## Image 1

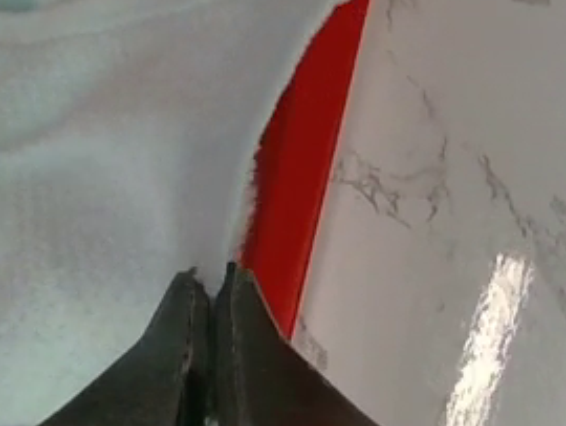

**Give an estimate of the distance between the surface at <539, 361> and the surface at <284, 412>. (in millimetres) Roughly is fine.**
229mm

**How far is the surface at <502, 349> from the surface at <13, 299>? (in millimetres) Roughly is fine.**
174mm

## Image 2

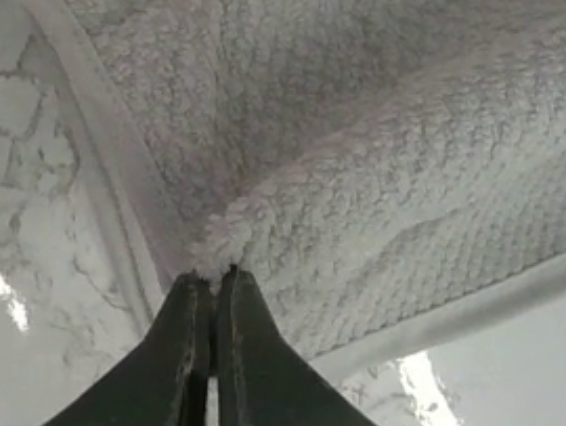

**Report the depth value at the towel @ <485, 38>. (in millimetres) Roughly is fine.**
172mm

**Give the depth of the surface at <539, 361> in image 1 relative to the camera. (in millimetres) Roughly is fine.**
295mm

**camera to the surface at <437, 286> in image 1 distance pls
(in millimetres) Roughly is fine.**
289mm

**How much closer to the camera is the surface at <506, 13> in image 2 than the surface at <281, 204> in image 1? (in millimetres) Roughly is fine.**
40mm

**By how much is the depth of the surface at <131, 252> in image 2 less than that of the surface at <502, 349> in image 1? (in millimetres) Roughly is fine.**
74mm

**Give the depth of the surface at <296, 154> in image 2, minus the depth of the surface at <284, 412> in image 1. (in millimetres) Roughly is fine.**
75mm

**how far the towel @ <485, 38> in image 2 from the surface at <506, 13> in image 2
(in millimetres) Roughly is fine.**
8mm

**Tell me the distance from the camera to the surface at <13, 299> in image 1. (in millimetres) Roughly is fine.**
196mm

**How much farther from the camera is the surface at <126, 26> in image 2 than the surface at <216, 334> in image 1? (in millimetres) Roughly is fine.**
52mm

